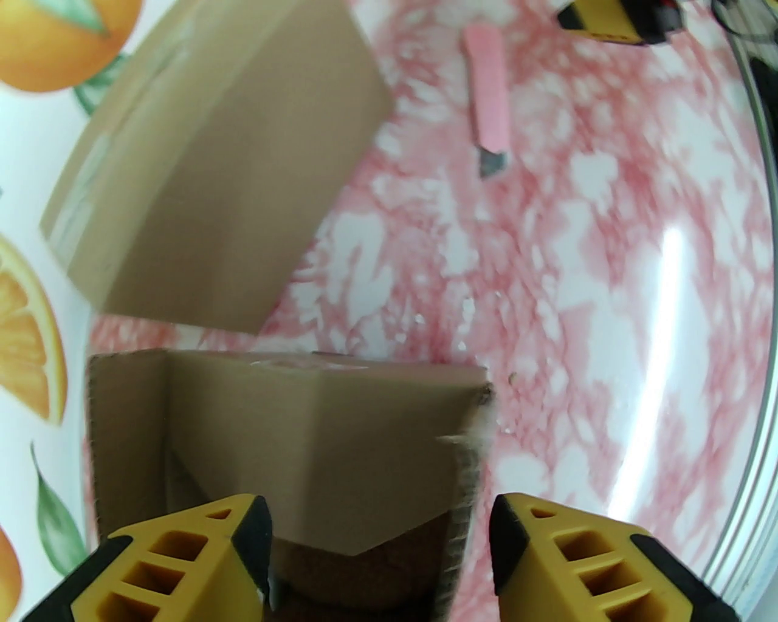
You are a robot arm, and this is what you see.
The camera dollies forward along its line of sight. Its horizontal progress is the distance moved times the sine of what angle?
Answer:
15 degrees
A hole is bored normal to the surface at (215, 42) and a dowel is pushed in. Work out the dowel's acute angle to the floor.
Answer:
86 degrees
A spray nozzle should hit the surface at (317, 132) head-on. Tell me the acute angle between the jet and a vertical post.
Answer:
90 degrees
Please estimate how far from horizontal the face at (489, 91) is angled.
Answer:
0 degrees
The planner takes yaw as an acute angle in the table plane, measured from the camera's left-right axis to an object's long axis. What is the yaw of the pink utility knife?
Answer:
87 degrees
